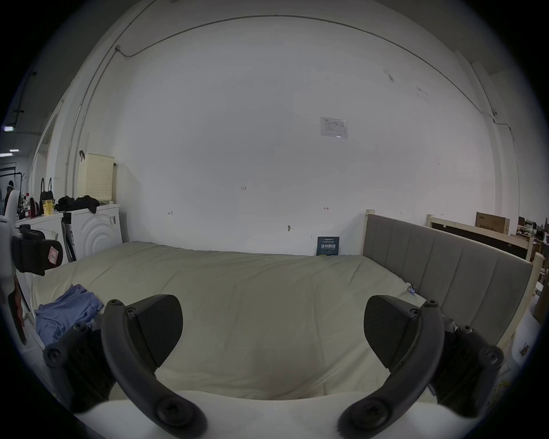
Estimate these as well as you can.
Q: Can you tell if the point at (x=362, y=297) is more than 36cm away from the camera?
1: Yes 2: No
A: 1
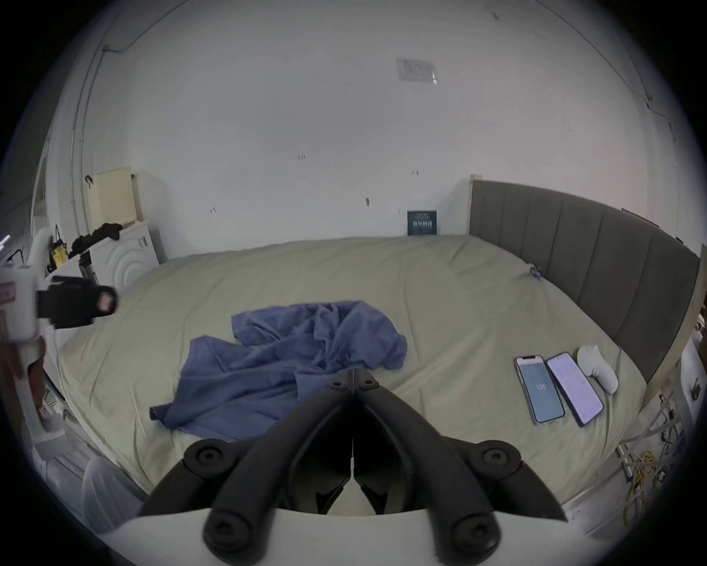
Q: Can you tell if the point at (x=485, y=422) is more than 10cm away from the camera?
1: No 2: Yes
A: 2
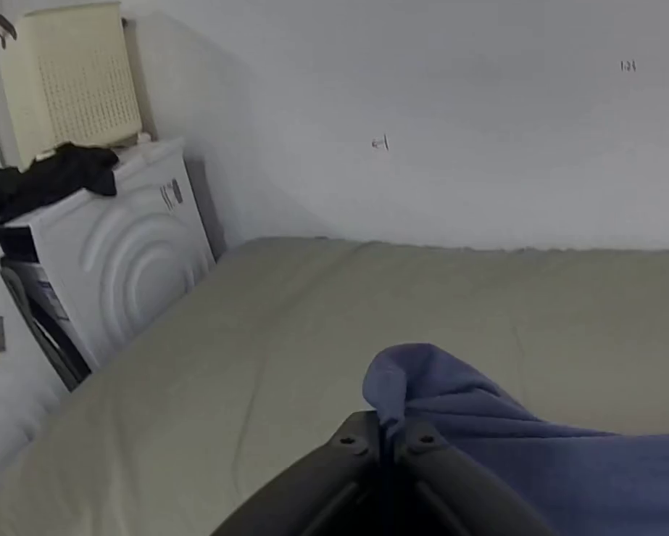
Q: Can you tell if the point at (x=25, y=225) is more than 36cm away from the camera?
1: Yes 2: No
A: 1
